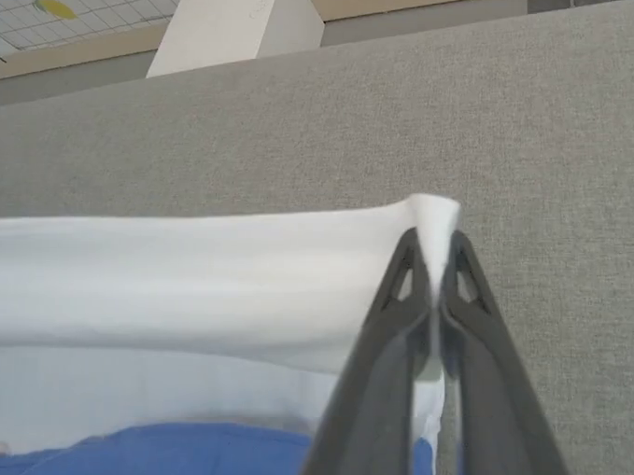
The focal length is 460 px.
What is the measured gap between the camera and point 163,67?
0.823 m

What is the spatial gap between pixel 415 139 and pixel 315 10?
0.736 meters

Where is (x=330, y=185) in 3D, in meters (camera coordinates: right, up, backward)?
(0.008, 0.031, -0.277)

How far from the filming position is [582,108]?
0.226 m

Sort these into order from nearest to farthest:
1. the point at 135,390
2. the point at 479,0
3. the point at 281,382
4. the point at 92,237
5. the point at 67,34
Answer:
the point at 92,237, the point at 281,382, the point at 135,390, the point at 479,0, the point at 67,34

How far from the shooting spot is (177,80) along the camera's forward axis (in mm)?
410

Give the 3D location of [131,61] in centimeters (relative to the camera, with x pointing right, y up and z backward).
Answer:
(-42.6, 41.3, -114.5)

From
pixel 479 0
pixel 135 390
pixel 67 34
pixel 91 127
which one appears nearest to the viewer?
pixel 135 390

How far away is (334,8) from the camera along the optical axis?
87.5 cm

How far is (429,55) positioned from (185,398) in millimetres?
249

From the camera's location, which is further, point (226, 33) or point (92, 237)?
point (226, 33)

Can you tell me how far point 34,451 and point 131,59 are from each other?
3.427 ft

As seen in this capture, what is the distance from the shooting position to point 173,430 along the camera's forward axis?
235 mm

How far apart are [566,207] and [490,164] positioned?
0.047 meters

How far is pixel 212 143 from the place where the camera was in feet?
1.115

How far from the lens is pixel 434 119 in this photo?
0.866 feet

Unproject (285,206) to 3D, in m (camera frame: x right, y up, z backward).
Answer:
(-0.018, 0.018, -0.285)

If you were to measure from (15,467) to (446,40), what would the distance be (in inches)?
14.03

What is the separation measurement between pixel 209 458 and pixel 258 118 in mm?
213

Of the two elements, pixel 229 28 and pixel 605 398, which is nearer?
pixel 605 398

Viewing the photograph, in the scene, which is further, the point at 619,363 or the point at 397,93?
the point at 397,93

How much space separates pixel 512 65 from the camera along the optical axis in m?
0.261

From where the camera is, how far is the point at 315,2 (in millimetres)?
870
